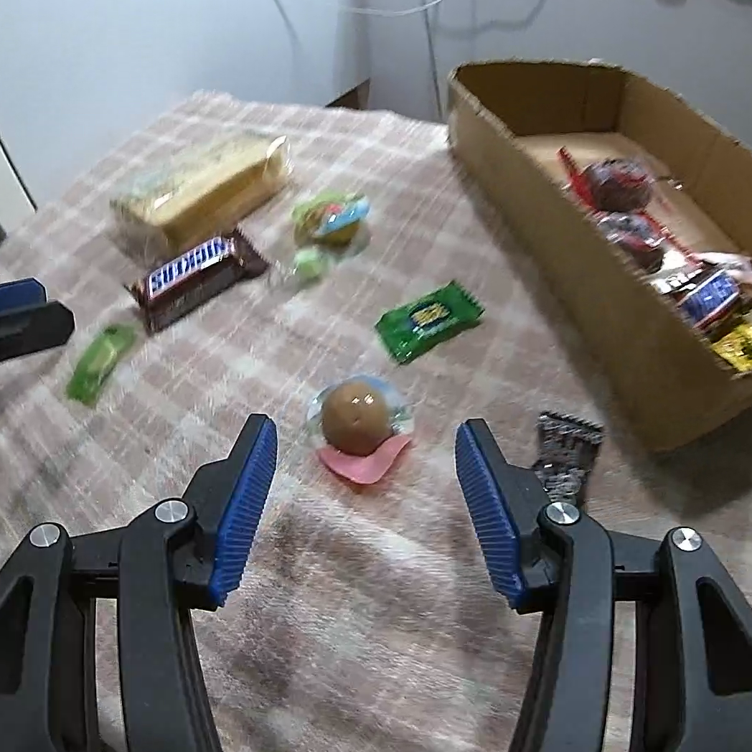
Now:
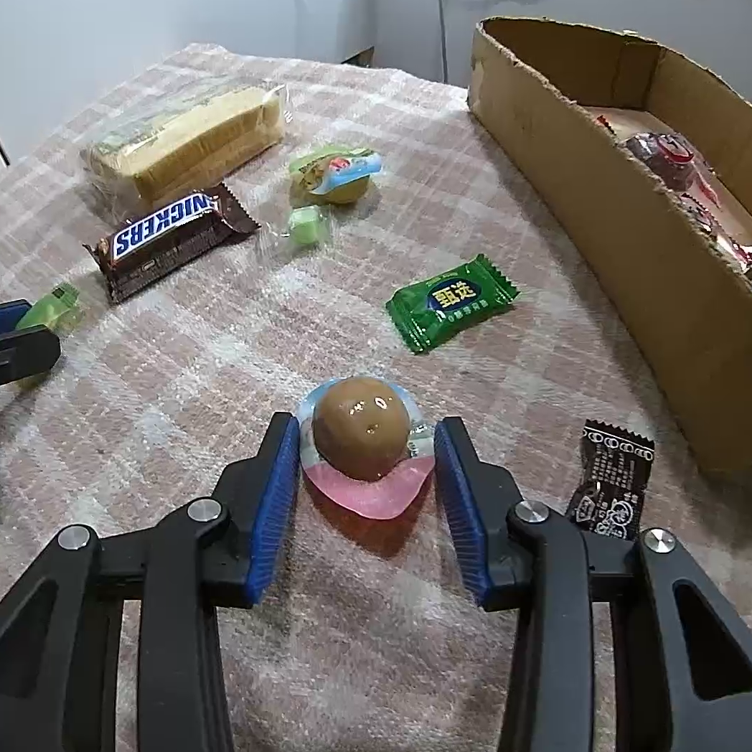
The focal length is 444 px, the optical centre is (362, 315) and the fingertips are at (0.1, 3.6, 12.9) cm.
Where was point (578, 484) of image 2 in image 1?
[532, 463]
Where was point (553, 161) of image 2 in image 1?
[515, 196]
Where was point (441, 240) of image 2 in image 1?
[422, 269]
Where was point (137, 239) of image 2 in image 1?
[168, 279]
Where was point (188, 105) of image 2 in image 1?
[203, 161]
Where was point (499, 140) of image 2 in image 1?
[474, 175]
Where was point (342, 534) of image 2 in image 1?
[342, 502]
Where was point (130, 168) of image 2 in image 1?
[158, 218]
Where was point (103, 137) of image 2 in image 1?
[131, 189]
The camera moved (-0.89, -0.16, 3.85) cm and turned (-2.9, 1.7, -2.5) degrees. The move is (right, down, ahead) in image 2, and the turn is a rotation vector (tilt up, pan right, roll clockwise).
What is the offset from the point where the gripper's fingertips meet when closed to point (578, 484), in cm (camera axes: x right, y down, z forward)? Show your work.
Match in image 1: (532, 463)
Lens distortion: too large to triangulate
Depth ≈ 11.8 cm
Right of the camera ≈ 6.7 cm
Down from the camera ≈ 5.2 cm
From the fingertips = (right, down, depth) − fingertips = (6.7, 5.2, 11.8) − (0.1, 3.6, 12.9) = (6.6, 1.6, -1.1) cm
Would closing now pinch that exact spot? no
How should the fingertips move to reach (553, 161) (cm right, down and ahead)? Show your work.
Match in image 1: (515, 196)
Lens distortion: too large to triangulate
Depth ≈ 17.1 cm
Right of the camera ≈ 8.3 cm
Down from the camera ≈ -6.6 cm
From the fingertips = (right, down, depth) − fingertips = (8.3, -6.6, 17.1) − (0.1, 3.6, 12.9) = (8.2, -10.2, 4.2) cm
Would closing now pinch that exact spot? no
